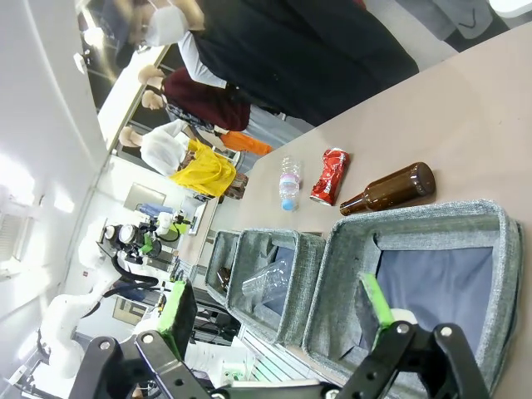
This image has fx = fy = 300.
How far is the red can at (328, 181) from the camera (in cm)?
65.7
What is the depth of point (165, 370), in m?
0.079
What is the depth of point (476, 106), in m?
0.364
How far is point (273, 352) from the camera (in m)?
0.889
